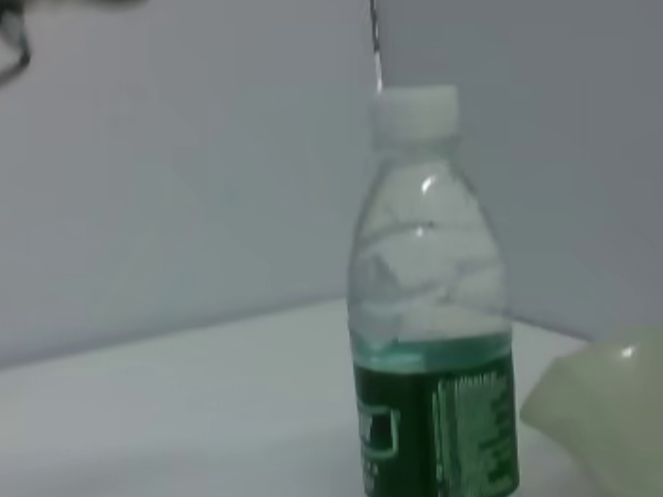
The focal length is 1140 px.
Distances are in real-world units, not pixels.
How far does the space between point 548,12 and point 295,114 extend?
0.239m

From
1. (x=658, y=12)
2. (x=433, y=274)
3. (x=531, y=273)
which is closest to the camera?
(x=433, y=274)

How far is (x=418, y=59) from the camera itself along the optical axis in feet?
2.800

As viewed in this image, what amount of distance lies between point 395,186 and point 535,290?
0.384m

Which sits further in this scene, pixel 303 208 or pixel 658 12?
pixel 303 208

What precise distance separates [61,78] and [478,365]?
1.597 ft

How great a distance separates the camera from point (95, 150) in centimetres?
81.4

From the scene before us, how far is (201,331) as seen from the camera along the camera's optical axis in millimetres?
854

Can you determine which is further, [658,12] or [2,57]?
[2,57]

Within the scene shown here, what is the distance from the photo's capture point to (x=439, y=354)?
398 mm

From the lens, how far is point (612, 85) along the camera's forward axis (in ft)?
2.178

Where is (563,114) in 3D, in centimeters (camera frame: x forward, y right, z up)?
(71.1, 14.3, 8.3)

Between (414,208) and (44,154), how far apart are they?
0.460 m

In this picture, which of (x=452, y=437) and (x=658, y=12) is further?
(x=658, y=12)

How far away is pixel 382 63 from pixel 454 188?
51.3 centimetres

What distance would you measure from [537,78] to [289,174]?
0.758ft

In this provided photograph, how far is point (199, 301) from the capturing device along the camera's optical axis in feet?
2.842

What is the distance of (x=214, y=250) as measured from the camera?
2.840 ft

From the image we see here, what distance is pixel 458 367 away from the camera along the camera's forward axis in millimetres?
399

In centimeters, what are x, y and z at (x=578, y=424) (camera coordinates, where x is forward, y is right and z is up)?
(44.7, 9.7, -6.9)

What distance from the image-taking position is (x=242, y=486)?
1.757 feet

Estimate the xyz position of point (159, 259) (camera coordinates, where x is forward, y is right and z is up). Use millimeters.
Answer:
(847, -127, -8)

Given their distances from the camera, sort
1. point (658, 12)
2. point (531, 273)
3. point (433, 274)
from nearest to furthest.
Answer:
point (433, 274) < point (658, 12) < point (531, 273)
